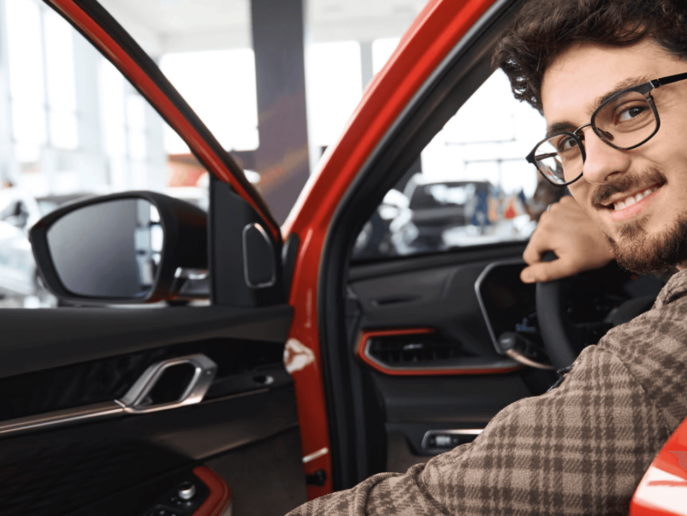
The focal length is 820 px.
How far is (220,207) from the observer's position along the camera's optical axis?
1343 millimetres

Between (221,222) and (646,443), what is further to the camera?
(221,222)

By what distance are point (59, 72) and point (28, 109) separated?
179 cm

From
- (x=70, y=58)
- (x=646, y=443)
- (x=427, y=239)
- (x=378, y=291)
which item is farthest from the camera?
(x=70, y=58)

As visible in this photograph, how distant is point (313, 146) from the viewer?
7.67 metres

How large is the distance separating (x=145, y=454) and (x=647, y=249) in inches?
28.0

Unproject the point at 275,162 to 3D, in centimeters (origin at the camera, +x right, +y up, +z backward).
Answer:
(-63, 87, -753)

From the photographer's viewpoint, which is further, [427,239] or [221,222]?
[427,239]

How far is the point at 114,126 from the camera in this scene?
2042cm

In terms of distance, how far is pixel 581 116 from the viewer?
1.02 meters

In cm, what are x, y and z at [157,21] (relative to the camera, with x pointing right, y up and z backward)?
(-435, 550, -1892)

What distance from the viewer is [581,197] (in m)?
1.10

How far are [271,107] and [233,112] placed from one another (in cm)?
163

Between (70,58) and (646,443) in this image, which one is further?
(70,58)

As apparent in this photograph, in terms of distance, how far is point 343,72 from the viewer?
18.4 metres

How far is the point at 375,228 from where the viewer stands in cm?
586

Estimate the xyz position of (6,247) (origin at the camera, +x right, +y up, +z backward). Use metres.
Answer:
(-3.26, 0.10, -7.73)

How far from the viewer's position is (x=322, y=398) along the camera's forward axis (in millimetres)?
1422

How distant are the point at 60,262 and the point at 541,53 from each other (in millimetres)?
855

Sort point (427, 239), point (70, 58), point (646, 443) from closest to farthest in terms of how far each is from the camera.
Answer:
point (646, 443), point (427, 239), point (70, 58)

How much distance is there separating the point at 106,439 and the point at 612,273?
3.25 feet

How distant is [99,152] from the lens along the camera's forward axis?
19.5 meters

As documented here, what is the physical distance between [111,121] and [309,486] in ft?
65.5
